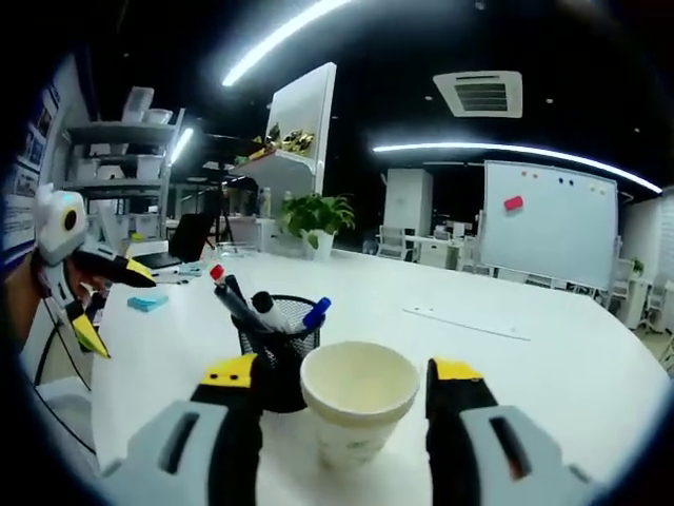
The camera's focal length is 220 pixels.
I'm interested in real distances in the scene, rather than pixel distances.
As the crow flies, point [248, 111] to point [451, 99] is 3.126 meters.
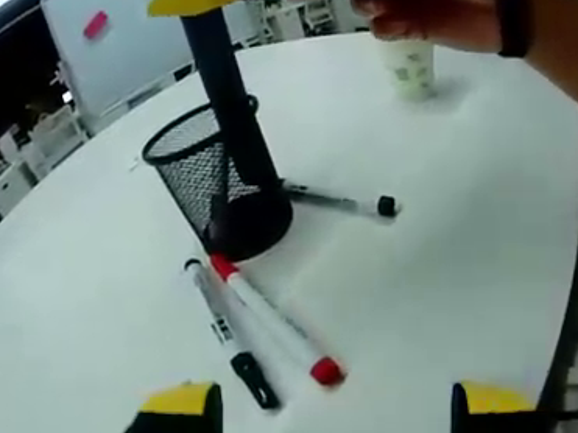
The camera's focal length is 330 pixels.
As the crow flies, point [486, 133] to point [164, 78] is 1.303 meters.
